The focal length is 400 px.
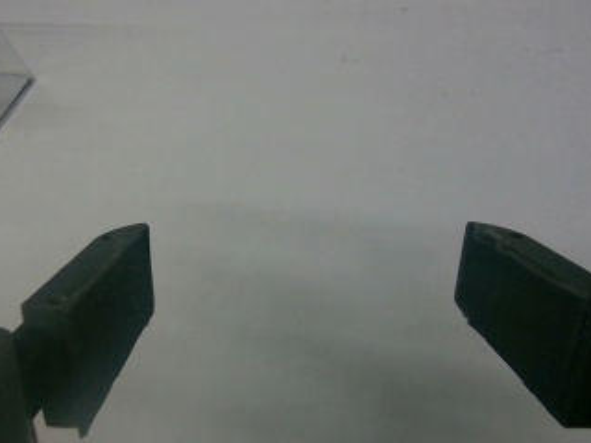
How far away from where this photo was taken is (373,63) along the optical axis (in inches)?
8.07

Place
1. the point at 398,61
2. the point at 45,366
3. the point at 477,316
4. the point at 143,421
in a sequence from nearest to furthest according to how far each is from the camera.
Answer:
1. the point at 45,366
2. the point at 477,316
3. the point at 143,421
4. the point at 398,61

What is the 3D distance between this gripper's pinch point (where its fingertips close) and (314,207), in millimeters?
51

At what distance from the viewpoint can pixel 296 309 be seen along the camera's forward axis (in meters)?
0.140

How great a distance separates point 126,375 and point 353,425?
0.075 m

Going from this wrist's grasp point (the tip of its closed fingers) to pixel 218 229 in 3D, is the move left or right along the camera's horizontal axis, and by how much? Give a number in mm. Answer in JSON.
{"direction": "left", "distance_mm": 32}

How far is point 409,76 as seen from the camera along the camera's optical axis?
0.650ft

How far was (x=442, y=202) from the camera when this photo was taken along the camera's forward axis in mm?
159

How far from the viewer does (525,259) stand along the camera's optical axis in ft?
0.259

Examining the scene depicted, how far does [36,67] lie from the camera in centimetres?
22.7

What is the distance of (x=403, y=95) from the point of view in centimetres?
19.1

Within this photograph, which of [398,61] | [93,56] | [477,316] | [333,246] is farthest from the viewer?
[93,56]

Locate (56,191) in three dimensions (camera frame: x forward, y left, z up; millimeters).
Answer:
(176, 109, 14)

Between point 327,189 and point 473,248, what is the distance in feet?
0.263

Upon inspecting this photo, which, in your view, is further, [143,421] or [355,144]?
[355,144]

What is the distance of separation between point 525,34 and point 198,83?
0.549ft

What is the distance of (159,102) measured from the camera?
202 millimetres

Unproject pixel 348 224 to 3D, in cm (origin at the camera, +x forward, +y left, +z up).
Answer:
(15.7, -2.0, -0.1)

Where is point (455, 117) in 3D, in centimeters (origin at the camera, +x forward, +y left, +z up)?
(18.2, -7.0, 4.6)

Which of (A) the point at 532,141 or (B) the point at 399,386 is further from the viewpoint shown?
(A) the point at 532,141

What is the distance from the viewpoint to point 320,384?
0.127m

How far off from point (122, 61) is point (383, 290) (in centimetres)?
19.1

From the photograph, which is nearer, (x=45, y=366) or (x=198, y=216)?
(x=45, y=366)

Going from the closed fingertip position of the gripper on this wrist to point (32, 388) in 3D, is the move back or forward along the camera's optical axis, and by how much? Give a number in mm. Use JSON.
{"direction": "back", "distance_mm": 52}

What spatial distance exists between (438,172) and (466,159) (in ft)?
0.044

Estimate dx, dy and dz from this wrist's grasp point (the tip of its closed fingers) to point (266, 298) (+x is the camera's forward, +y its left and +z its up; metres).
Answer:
(0.030, 0.011, -0.021)

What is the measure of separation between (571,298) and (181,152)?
0.156 metres
